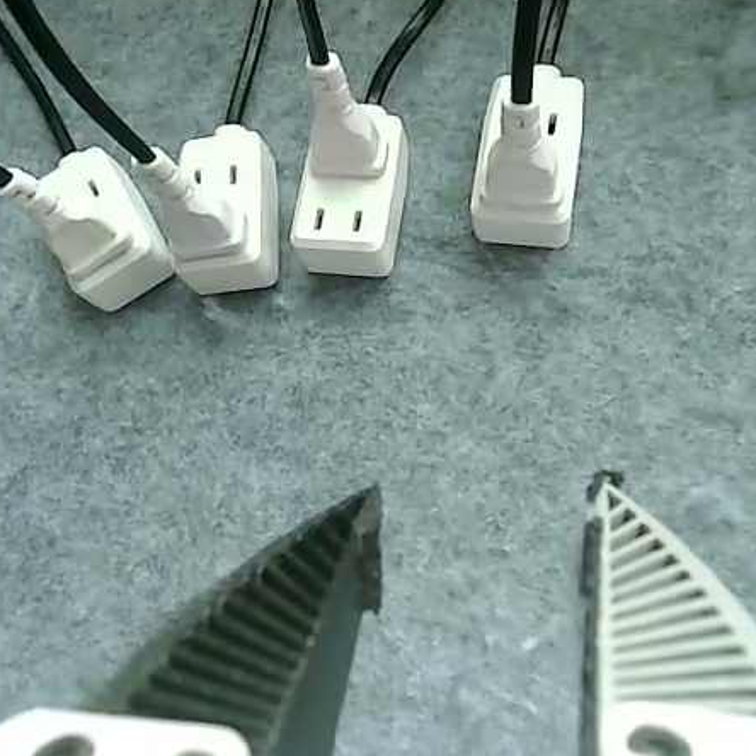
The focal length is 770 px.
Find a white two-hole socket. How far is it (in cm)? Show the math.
Position in the image: (346, 222)
Opposite edges: (302, 182), (405, 199)
Span in pixels = sqrt((405 - 302)^2 + (199 - 182)^2) = 104 px
Real span: about 3.2 cm
Depth = focal length * real span / span in pixels = 770 * 3.2 / 104 = 23.7 cm
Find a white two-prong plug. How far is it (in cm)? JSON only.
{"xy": [528, 154], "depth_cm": 19.9}
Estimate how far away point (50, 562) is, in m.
0.241
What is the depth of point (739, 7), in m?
0.245
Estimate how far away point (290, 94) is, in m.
0.269
